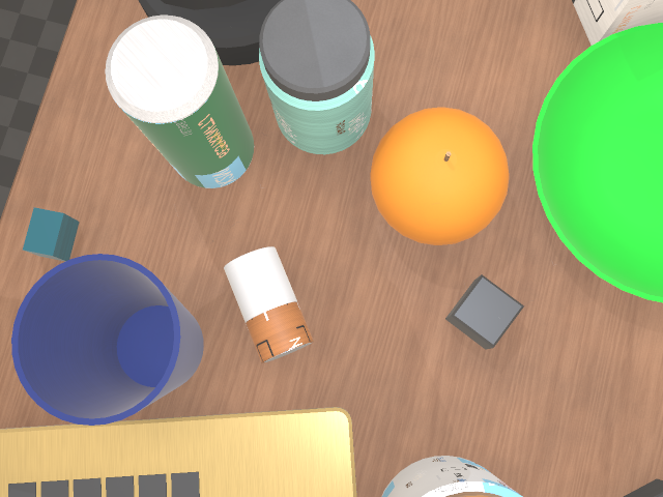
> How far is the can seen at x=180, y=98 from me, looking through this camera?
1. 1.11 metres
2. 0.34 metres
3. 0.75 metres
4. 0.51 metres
2
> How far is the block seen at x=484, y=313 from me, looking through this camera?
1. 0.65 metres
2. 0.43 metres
2
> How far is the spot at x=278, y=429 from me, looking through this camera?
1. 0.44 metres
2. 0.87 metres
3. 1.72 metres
1
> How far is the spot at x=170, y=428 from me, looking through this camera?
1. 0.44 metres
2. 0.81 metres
1
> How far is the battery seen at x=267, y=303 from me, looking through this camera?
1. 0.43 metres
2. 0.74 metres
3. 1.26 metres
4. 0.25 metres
1
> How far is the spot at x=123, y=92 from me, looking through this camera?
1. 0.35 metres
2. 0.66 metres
1
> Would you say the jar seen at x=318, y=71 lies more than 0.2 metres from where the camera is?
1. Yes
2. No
1
